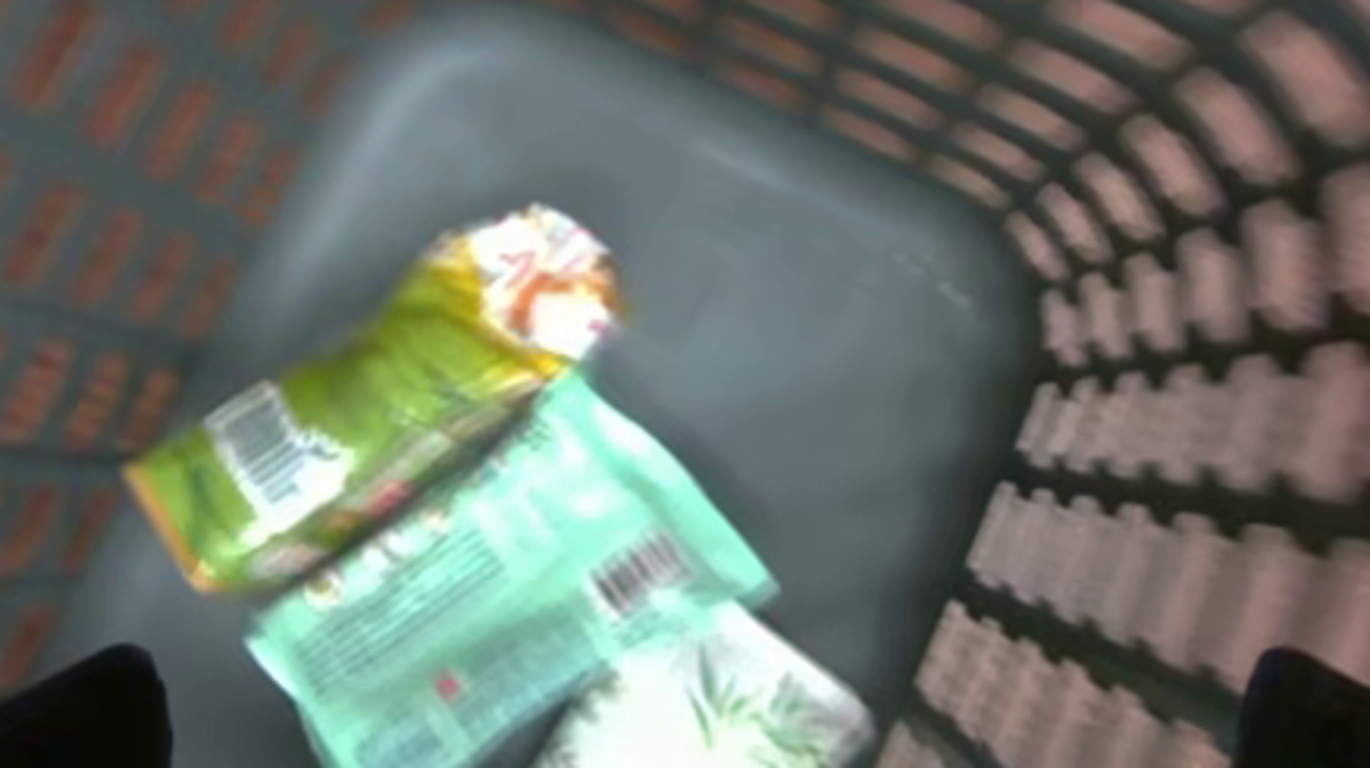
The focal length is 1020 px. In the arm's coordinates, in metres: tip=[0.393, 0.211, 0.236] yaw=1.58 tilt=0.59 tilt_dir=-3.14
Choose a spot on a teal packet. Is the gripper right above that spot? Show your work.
Teal packet: pixel (572, 559)
Going straight down, the gripper lands at: (677, 558)
Error right in the image ≈ -0.030 m
Error up in the image ≈ 0.000 m
Image right, in the arm's axes = (cos(yaw), sin(yaw)) = (cos(1.58), sin(1.58)) = (-0.009, 1.000)
Image up, in the arm's axes = (-sin(yaw), cos(yaw)) = (-1.000, -0.009)
Move = error right · image right + error up · image up = -0.030 · (-0.009, 1.000) + 0.000 · (-1.000, -0.009) = (0.000, -0.030) m
New position = tip + move = (0.393, 0.211) + (0.000, -0.030) = (0.393, 0.181) m
Length of the move = √(0.000² + (-0.030)²) = 0.030 m
Lined up (within 0.02 m)? 0.030 ≥ 0.02, so no
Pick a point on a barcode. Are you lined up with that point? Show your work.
Barcode: pixel (650, 565)
Going straight down, the gripper lands at: (677, 558)
Error right in the image ≈ -0.008 m
Error up in the image ≈ -0.002 m
Image right, in the arm's axes = (cos(yaw), sin(yaw)) = (cos(1.58), sin(1.58)) = (-0.009, 1.000)
Image up, in the arm's axes = (-sin(yaw), cos(yaw)) = (-1.000, -0.009)
Move = error right · image right + error up · image up = -0.008 · (-0.009, 1.000) + (-0.002) · (-1.000, -0.009) = (0.002, -0.008) m
New position = tip + move = (0.393, 0.211) + (0.002, -0.008) = (0.395, 0.203) m
Length of the move = √(0.002² + (-0.008)²) = 0.008 m
Lined up (within 0.02 m)? 0.008 < 0.02, so yes
